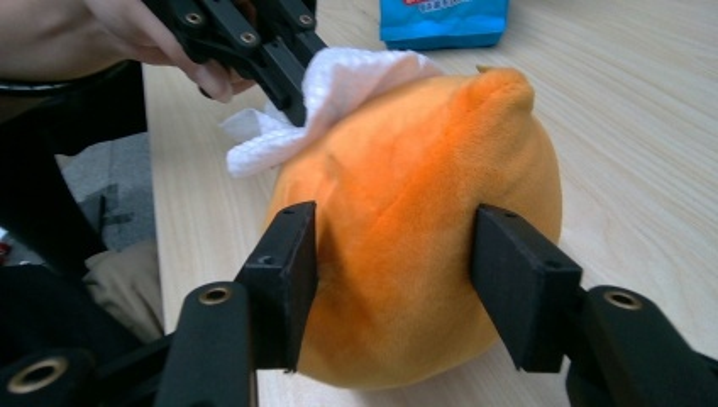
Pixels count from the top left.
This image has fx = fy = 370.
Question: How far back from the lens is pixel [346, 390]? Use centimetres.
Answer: 17.4 centimetres

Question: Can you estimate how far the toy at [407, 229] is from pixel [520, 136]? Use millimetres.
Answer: 40 millimetres

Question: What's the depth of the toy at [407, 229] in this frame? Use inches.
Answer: 4.1 inches

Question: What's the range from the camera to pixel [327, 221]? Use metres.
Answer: 0.108 metres

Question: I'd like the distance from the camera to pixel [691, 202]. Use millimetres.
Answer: 204 millimetres

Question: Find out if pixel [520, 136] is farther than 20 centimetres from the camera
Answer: No

